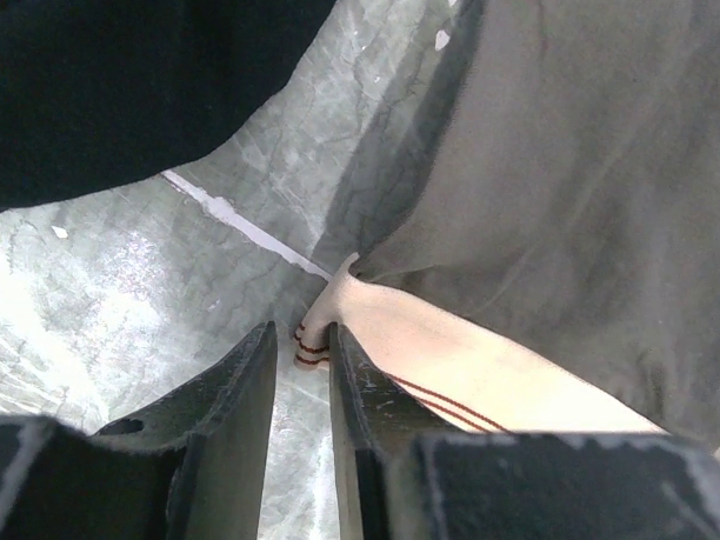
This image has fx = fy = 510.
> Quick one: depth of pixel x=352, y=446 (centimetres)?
6.9
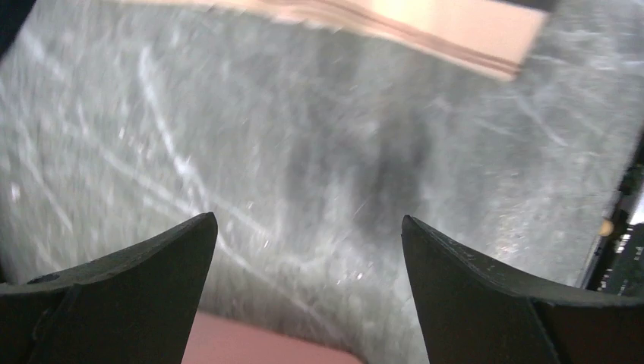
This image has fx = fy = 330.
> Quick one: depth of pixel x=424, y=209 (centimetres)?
20.0
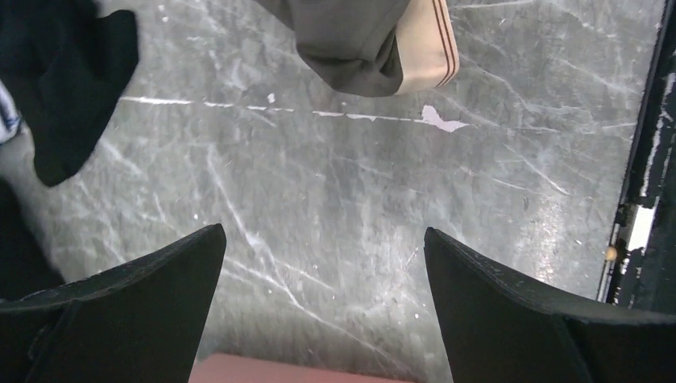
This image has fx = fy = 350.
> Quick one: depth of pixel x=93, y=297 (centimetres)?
7.3
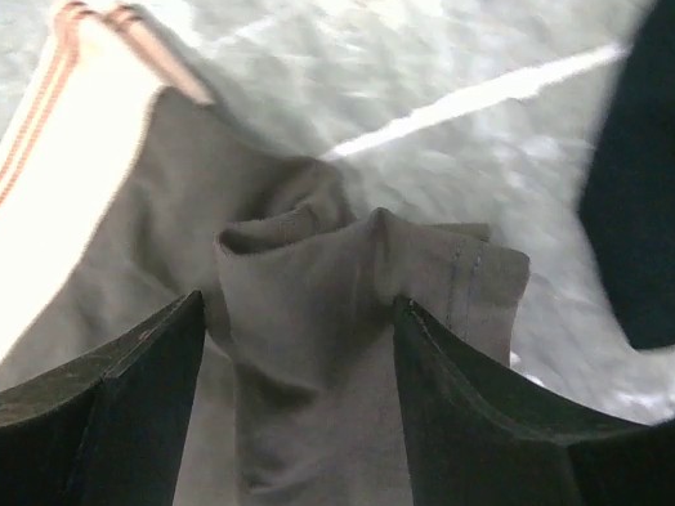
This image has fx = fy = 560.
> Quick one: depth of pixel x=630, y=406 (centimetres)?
15.7
